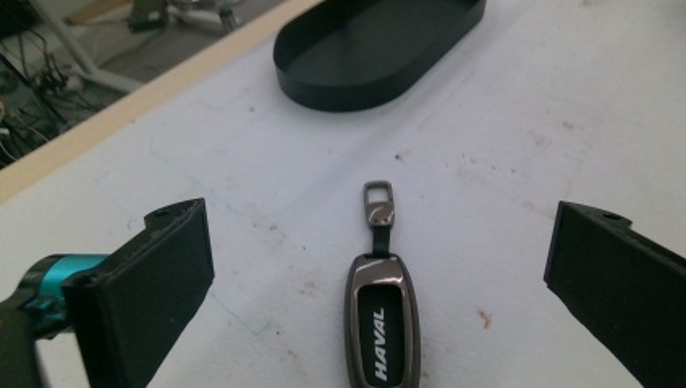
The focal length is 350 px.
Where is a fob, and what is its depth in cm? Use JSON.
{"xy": [382, 319], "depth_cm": 19.7}
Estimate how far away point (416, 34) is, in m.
0.411
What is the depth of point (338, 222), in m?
0.257
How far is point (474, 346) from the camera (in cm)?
19.9
